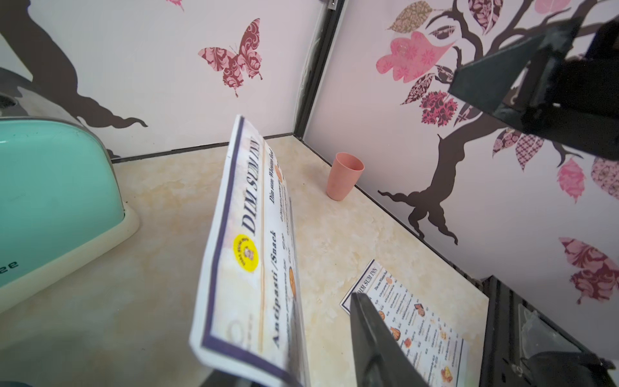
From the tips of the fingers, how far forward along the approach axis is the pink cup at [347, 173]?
412 mm

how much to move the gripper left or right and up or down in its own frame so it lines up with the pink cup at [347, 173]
85 mm to the right, 122 mm down

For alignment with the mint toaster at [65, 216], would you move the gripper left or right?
left

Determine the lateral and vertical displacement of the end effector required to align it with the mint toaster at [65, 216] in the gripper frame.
281 mm to the left, 53 mm down

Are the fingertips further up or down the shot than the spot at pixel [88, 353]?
up

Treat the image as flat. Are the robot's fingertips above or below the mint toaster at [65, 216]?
below

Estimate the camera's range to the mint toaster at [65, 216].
246 mm

